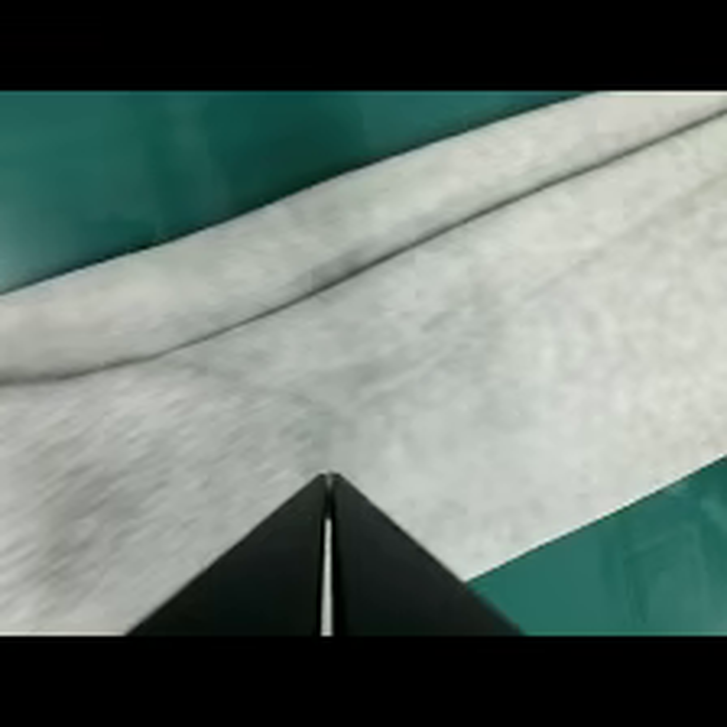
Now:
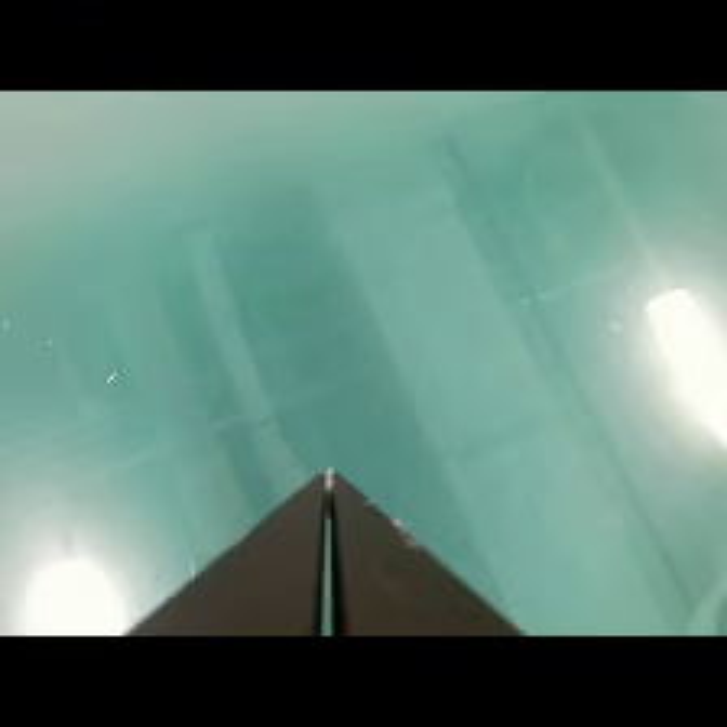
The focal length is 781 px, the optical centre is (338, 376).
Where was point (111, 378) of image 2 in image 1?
out of view
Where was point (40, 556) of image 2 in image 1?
out of view
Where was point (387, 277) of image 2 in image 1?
out of view
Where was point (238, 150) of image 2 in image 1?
out of view
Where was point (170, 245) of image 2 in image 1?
out of view
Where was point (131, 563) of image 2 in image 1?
out of view
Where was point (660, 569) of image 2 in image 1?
out of view
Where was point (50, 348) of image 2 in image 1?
out of view
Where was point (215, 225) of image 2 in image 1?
out of view
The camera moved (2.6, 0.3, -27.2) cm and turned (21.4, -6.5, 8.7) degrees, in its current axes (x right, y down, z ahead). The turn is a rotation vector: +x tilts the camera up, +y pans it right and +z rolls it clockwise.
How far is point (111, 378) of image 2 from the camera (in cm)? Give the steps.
In image 1: out of view, so can't triangulate
Estimated depth: about 47.9 cm
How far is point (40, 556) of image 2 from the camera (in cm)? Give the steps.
In image 1: out of view, so can't triangulate
Estimated depth: about 44.5 cm
